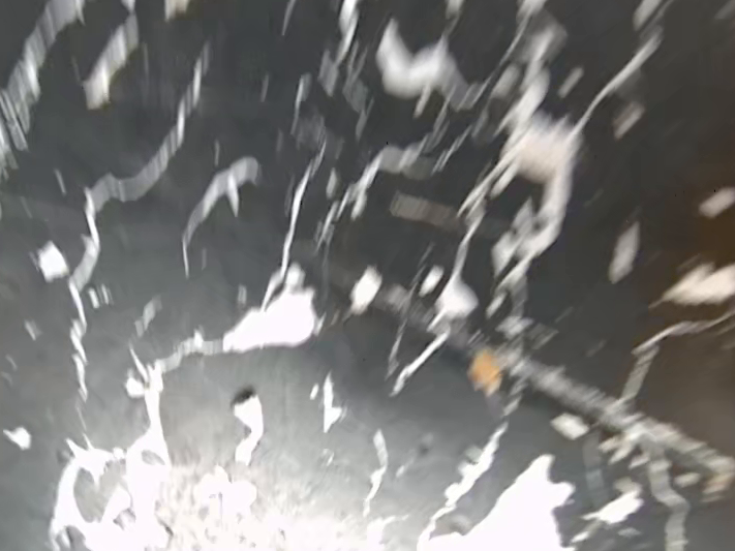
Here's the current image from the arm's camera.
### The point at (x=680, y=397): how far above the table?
0.000 m.

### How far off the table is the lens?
0.164 m.

